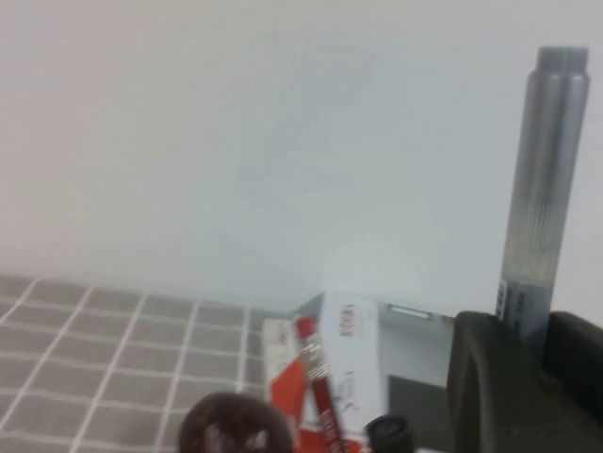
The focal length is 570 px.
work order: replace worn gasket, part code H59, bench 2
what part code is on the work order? H59
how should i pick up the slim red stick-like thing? pinch it gently around its middle
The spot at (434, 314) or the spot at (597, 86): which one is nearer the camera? Weighing the spot at (434, 314) against the spot at (597, 86) for camera distance, the nearer is the spot at (597, 86).
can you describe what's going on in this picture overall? it's a low, close-up view of a surface with a grid of pale lines on the left and a pale blank wall behind. a silvery cylinder rises on the right next to some dark shapes, and near the middle there's a slim red item, a dark rounded object and some white and red printed items. parts of it are blurry.
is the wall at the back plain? yes, it's plain
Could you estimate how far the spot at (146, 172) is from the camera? The image puts the spot at (146, 172) at a depth of 51.5 centimetres.
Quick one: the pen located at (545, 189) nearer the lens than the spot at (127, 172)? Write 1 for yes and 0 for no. 1
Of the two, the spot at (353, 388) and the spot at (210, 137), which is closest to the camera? Out of the spot at (353, 388) and the spot at (210, 137), closest to the camera is the spot at (353, 388).
